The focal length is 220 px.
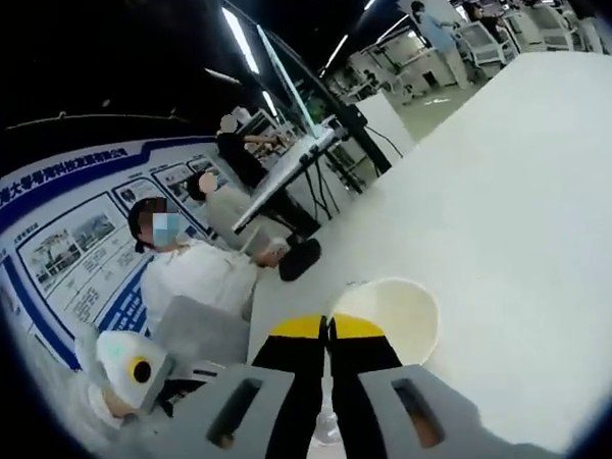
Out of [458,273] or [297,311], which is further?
[297,311]

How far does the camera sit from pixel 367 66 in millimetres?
3818

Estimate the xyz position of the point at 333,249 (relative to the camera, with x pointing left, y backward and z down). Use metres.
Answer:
(-0.047, -0.373, 0.035)

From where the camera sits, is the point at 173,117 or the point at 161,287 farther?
the point at 173,117

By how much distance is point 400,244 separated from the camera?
0.261 metres

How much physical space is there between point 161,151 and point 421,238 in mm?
3583

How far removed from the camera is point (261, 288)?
18.42 inches

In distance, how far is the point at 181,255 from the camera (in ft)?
2.364

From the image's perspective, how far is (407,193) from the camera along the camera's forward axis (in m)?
0.321

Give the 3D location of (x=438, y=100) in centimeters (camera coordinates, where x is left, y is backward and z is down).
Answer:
(-210.4, -252.6, -207.4)

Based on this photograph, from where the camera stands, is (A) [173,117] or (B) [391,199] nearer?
(B) [391,199]

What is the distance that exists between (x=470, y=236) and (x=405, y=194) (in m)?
0.159

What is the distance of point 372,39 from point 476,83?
2.806 metres

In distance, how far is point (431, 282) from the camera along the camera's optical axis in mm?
188

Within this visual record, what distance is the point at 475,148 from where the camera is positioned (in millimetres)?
250

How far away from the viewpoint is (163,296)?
0.589 metres

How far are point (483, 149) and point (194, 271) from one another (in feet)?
2.867

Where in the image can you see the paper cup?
[393,315]
